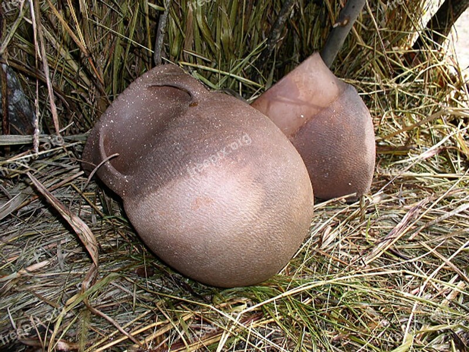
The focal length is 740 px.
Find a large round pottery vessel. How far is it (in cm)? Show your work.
Location: (203, 179)
Opposite edges: (116, 100), (291, 256)
Size in the image = √((291 − 116)² + (256 − 100)²) = 234 px
Actual size ≈ 28.8 cm
Distance from the camera = focal length × actual size / size in the image = 740 × 28.8 / 234 = 91.1 cm
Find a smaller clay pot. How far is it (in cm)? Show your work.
Location: (324, 128)
Opposite edges: (291, 71), (363, 193)
Size in the image = √((363 − 291)² + (193 − 71)²) = 142 px
Actual size ≈ 20.1 cm
Distance from the camera = focal length × actual size / size in the image = 740 × 20.1 / 142 = 104.7 cm
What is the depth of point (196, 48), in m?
1.177
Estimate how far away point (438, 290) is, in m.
1.022
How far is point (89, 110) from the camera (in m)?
1.139
